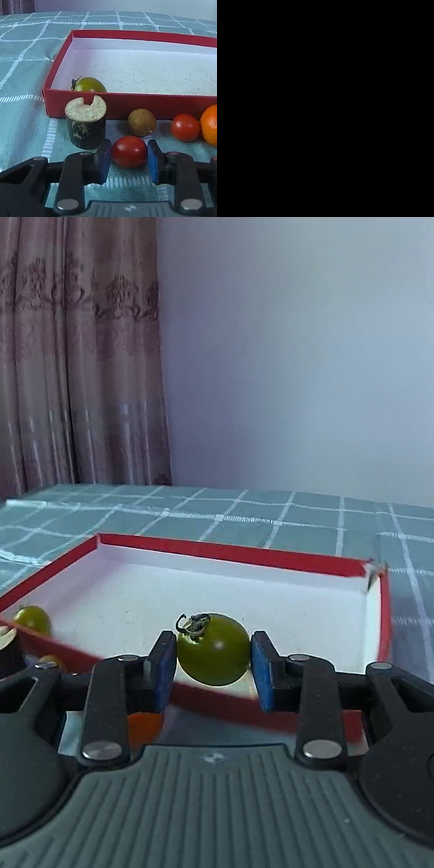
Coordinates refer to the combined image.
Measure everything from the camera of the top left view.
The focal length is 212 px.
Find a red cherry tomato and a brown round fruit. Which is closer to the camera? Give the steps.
Red cherry tomato: pixel (129, 150), depth ~ 14.6 cm
Brown round fruit: pixel (142, 122), depth ~ 18.5 cm
Compare the depths: 14.6 < 18.5
Closer to the camera: red cherry tomato
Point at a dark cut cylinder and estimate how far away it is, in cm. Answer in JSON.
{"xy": [86, 123], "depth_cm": 16.1}
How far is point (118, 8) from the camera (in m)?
1.140
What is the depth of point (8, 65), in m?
0.286
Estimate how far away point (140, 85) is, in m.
0.266
